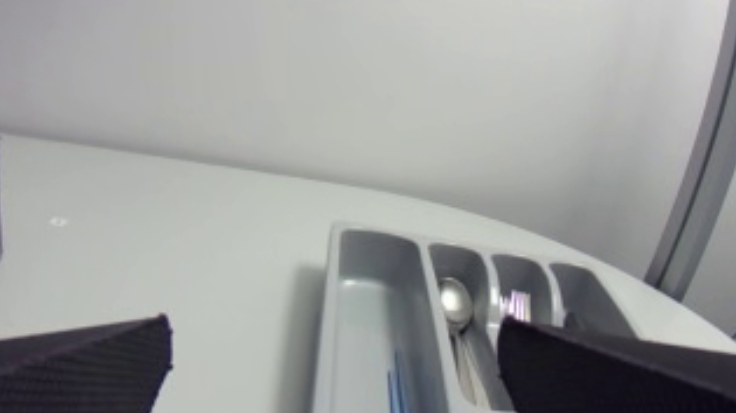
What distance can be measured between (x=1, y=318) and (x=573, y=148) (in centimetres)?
83.2

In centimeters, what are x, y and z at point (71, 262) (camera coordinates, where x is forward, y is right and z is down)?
(44.0, -27.6, 5.4)

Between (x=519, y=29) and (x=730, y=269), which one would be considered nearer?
(x=519, y=29)

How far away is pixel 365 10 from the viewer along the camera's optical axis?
726 mm

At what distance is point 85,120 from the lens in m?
0.74

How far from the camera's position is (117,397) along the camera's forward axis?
7.7cm

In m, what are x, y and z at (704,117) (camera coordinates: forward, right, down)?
(0.617, 0.463, -0.118)

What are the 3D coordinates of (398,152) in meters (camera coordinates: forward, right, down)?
(0.817, 0.047, -0.083)

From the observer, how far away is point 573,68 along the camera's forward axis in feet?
2.60

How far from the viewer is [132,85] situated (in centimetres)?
72.6

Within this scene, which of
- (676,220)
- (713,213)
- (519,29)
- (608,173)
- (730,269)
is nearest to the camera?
(713,213)

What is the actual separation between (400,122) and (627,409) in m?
0.75

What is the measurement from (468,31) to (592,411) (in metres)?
0.75

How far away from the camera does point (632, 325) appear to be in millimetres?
435

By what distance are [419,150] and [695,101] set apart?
53.8cm

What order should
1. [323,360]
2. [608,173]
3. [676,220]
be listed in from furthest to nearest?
[608,173], [676,220], [323,360]

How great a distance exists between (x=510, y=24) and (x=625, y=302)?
43.6 centimetres

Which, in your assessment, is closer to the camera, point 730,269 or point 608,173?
point 608,173

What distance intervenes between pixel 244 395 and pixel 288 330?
92mm

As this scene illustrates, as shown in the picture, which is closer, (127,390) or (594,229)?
(127,390)

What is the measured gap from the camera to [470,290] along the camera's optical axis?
0.51 metres

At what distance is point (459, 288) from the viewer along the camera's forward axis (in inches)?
19.87

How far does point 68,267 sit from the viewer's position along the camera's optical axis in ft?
1.42
